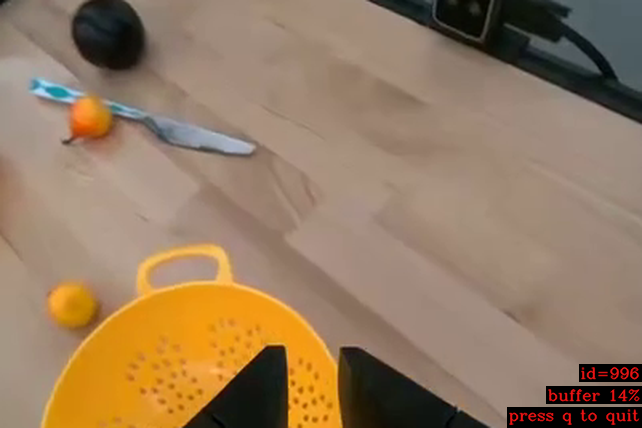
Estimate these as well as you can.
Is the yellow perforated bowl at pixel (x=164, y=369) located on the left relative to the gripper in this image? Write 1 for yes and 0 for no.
1
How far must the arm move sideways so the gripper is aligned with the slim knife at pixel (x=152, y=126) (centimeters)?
10.1 cm left
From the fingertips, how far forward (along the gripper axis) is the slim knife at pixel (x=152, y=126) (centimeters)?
32.7 cm
